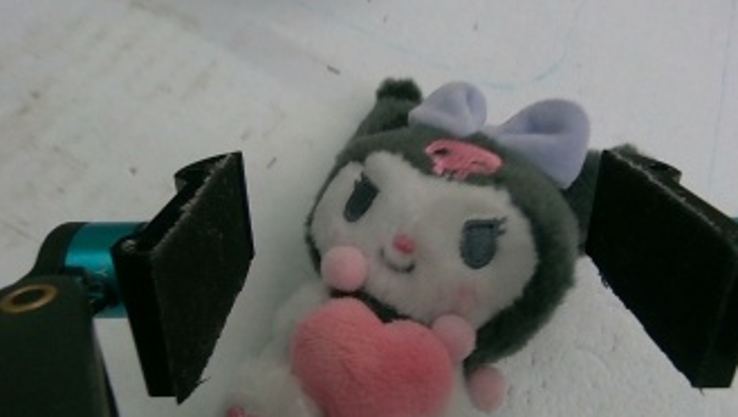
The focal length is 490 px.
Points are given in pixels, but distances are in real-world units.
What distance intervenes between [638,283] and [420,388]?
46 millimetres

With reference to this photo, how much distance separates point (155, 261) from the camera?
0.07 m

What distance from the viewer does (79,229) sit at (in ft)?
0.28

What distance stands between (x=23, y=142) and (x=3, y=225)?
3.0 centimetres

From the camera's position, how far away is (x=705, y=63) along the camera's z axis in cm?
21.7

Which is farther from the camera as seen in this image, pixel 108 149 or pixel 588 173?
pixel 108 149

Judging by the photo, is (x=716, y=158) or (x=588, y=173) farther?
(x=716, y=158)

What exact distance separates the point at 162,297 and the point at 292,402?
32 millimetres

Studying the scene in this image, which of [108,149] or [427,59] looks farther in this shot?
[427,59]

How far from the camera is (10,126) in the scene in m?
0.16

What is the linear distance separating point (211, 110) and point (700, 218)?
0.15 metres

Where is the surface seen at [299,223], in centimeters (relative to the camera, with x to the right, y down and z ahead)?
(-2.2, 0.5, 15.6)

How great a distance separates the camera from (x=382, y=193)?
0.11 m

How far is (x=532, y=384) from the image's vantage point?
0.462 feet

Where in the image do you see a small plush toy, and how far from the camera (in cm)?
[411,218], 10.5 cm

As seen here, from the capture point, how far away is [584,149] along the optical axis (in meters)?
0.13

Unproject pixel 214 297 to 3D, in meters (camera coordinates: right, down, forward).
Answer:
(-0.027, 0.016, 0.087)

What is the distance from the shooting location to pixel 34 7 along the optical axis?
0.19 metres
